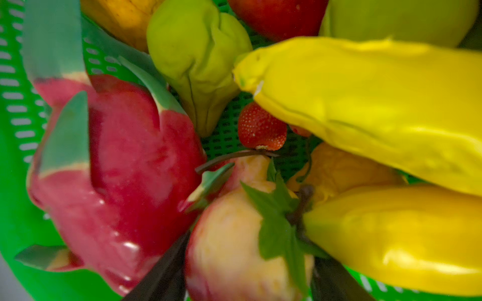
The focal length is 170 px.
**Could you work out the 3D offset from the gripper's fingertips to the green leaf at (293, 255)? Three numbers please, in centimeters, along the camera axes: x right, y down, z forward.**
(2.0, -1.2, -2.9)

